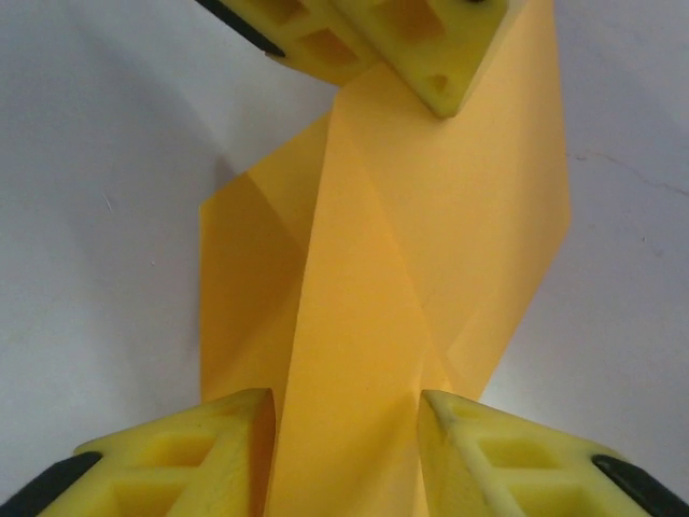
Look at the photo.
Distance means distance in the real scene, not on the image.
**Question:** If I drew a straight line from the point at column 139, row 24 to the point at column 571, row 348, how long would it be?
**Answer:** 7.3 inches

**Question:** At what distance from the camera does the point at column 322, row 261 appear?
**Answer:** 3.2 inches

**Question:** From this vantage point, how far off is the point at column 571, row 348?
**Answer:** 5.8 inches

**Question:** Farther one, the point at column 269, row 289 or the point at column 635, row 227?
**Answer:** The point at column 635, row 227

